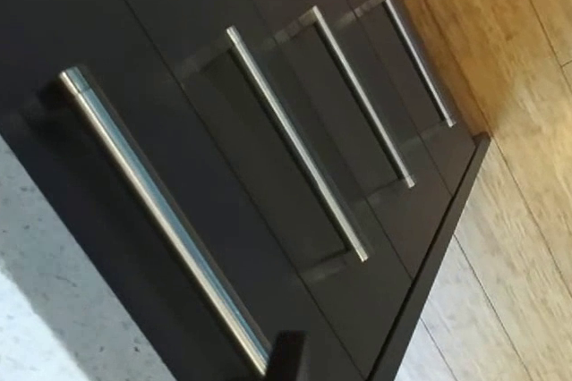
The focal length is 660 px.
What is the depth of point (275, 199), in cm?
43.6
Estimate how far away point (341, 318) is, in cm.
45.6
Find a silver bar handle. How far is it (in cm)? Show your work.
Location: (336, 207)
Opposite edges: (228, 28), (366, 259)
Size in pixels = sqrt((366 - 228)^2 + (259 - 28)^2) = 269 px
Physical size ≈ 17.0 cm
Distance from the camera = focal length * physical size / size in pixels = 660 * 17.0 / 269 = 41.7 cm
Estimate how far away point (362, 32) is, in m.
0.717
